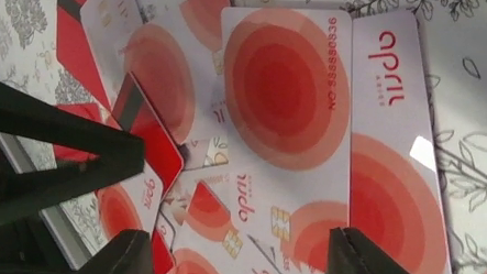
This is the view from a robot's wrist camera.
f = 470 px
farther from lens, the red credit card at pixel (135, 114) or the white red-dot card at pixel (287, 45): The red credit card
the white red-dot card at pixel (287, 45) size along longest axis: 86 mm
